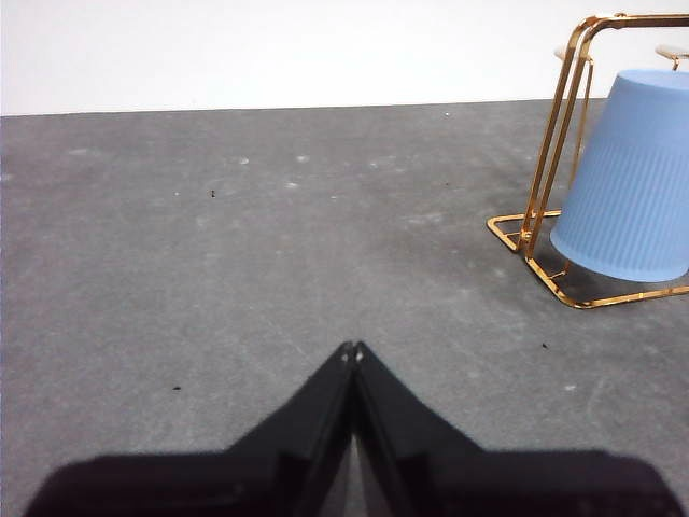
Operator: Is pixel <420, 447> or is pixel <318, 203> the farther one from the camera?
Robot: Pixel <318, 203>, it's more distant.
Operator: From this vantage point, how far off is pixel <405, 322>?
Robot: About 32.9 centimetres from the camera.
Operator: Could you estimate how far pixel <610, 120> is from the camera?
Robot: Roughly 28.8 centimetres.
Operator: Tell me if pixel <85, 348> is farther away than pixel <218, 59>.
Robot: nope
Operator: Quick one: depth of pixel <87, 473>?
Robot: Around 5.4 centimetres.
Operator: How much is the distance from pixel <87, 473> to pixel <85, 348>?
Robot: Roughly 28.6 centimetres in a straight line.
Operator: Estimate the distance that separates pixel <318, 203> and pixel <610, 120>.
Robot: approx 26.4 centimetres
